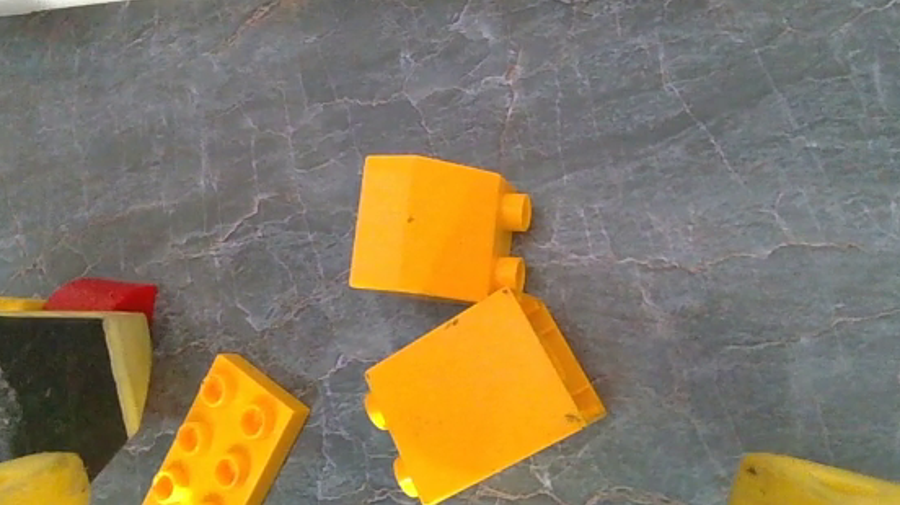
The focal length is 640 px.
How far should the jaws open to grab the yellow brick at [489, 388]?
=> To grasp the yellow brick at [489, 388], the gripper must open about 3 centimeters.
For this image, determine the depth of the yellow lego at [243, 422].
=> Looking through the camera, the yellow lego at [243, 422] is about 18 centimeters away.
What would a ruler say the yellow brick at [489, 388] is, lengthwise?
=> The estimate for the length of the yellow brick at [489, 388] is 4 centimeters.
